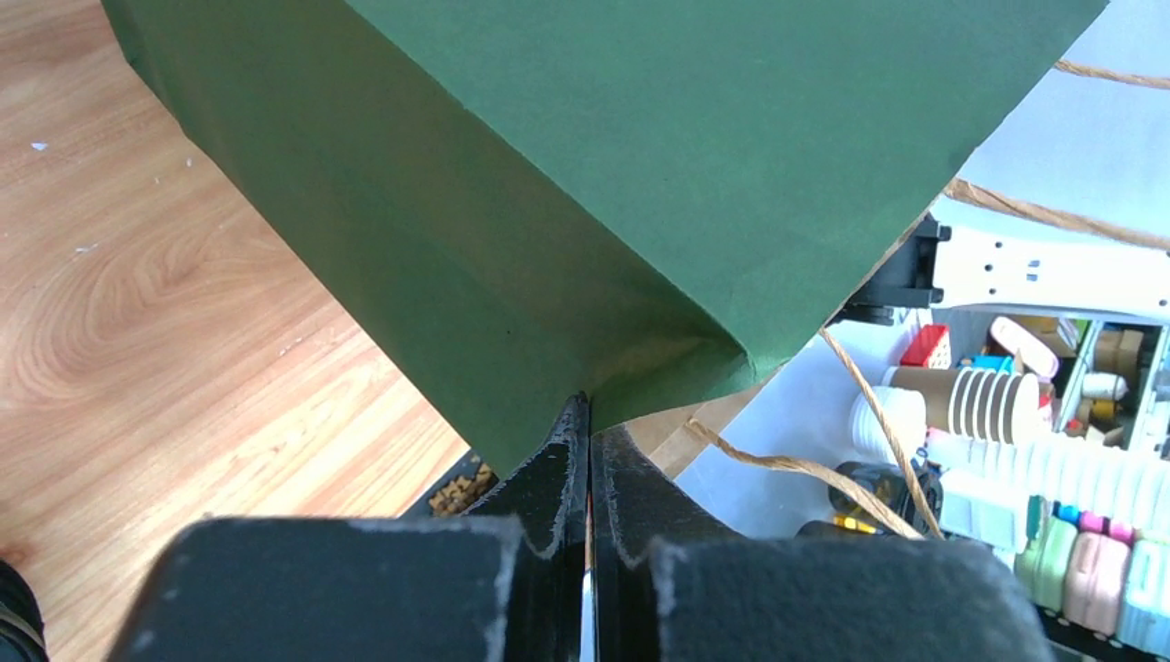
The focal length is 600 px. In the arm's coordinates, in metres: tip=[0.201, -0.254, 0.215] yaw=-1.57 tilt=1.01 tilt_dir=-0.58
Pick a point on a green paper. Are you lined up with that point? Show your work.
Green paper: at (591, 189)
Going straight down, the gripper lands at: (324, 334)
Offset right in the image ≈ -0.021 m (measured in the arm's xy plane; from this camera angle, the point appears right of the landing spot)
Offset up in the image ≈ 0.049 m
Image right, in the arm's axes = (cos(yaw), sin(yaw)) = (cos(-1.57), sin(-1.57)) = (0.001, -1.000)
Image up, in the arm's axes = (-sin(yaw), cos(yaw)) = (1.000, 0.001)
Move = offset right × image right + offset up × image up = -0.021 × (0.001, -1.000) + 0.049 × (1.000, 0.001) = (0.049, 0.021) m
Target = tip + move = (0.201, -0.254) + (0.049, 0.021) = (0.250, -0.233) m
Length of the move = √(0.049² + 0.021²) = 0.053 m
Lined up (within 0.02 m)? 0.053 ≥ 0.02, so no
